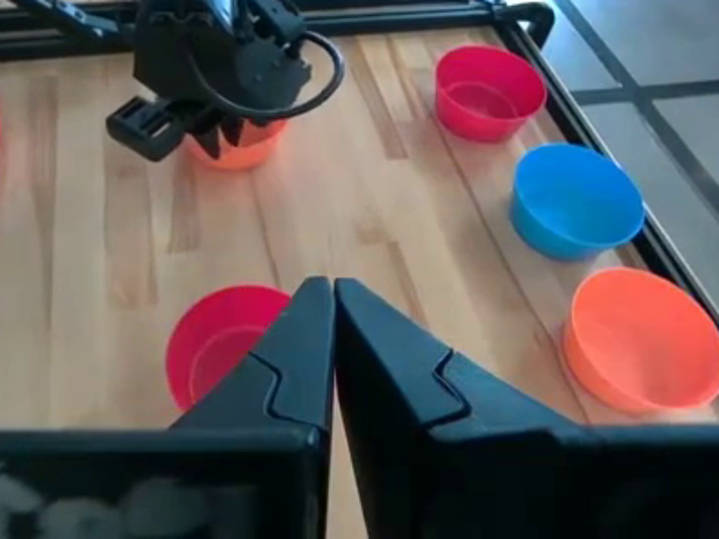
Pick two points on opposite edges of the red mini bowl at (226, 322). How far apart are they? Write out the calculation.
Real size ≈ 9.9 cm
Edge pixels: (168, 381), (263, 286)
Size in the image = √((263 - 168)² + (381 - 286)²) = 134 px
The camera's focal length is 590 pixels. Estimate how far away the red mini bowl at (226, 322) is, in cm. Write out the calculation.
Distance from the camera = focal length · real size / size in the image = 590 · 9.9 / 134 = 43.6 cm
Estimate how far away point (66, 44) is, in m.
0.66
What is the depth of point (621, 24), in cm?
236.0
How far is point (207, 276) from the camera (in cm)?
51.5
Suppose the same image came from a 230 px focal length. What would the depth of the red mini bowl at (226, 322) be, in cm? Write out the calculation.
Distance from the camera = focal length · real size / size in the image = 230 · 9.9 / 134 = 17.0 cm
